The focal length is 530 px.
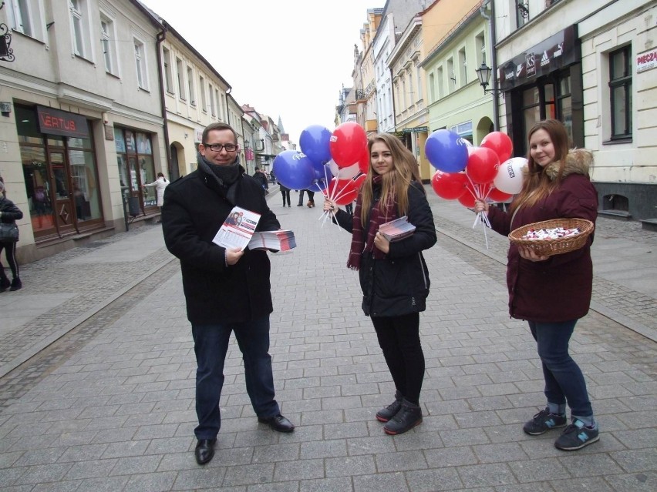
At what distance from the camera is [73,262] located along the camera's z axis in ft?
34.4

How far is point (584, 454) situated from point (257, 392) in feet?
6.35

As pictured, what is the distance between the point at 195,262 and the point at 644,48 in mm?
10747

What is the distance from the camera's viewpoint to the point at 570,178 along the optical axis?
273cm

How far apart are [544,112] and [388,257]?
568 inches

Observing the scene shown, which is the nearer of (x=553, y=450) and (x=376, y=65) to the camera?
(x=553, y=450)

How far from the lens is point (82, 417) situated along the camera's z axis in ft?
12.2

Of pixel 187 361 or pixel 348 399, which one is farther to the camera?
pixel 187 361

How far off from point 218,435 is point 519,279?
209cm

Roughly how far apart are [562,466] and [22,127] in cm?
1203

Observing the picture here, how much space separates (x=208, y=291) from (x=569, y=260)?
6.46 ft

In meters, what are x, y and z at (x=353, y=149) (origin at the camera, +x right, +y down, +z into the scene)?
(0.17, -0.65, 3.55)

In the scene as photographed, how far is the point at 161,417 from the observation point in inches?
143

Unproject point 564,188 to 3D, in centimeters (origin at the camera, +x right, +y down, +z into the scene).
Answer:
(122, -30, 273)

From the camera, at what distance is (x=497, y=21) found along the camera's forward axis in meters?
17.1

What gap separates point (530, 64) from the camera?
14.8 meters

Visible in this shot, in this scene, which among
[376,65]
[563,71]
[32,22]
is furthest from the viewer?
[376,65]

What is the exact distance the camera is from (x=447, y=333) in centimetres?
511

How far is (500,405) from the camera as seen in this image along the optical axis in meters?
3.54

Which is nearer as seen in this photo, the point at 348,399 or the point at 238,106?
the point at 348,399

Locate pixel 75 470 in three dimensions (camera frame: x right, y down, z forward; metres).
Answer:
(-1.46, 1.29, 3.03)

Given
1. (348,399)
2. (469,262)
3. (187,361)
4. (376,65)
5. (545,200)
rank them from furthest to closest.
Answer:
(376,65) > (469,262) > (187,361) > (348,399) > (545,200)

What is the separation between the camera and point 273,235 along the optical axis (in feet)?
9.92
